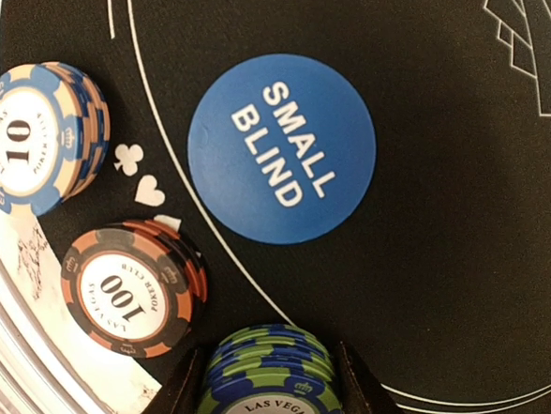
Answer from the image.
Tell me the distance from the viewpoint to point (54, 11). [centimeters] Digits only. 7
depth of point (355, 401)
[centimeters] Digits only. 7
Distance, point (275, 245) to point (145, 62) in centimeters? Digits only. 6
